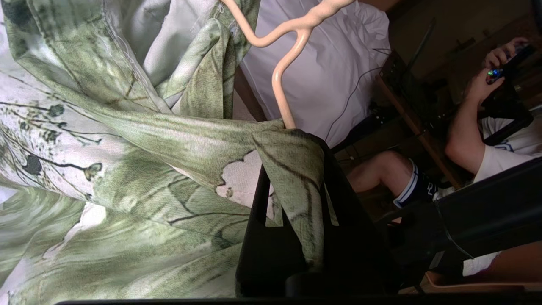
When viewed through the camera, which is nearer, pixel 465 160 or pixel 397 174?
pixel 465 160

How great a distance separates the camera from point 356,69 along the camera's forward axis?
1047 mm

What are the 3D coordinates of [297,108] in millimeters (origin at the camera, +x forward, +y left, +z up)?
(1011, -103, 175)

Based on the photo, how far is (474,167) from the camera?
2.773 feet

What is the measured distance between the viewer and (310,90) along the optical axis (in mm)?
1019

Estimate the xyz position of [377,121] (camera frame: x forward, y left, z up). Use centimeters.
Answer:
(106.8, -42.4, 13.5)

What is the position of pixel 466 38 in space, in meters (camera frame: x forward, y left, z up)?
(2.495, -1.831, 1.086)

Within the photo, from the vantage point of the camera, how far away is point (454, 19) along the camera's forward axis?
2.487 metres

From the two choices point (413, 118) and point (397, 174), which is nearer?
point (413, 118)

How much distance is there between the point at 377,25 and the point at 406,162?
82.2 cm

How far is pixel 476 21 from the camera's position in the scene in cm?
241.7

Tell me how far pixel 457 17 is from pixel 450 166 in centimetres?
236.4

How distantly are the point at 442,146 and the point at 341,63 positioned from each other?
458mm

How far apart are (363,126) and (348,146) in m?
0.105

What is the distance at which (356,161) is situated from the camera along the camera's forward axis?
1.188 m

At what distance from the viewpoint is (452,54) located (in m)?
2.586

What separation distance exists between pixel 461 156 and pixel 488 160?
2.99 inches

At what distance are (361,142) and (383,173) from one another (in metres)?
0.152

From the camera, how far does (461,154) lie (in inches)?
33.52

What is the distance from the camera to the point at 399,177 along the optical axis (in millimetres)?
1075
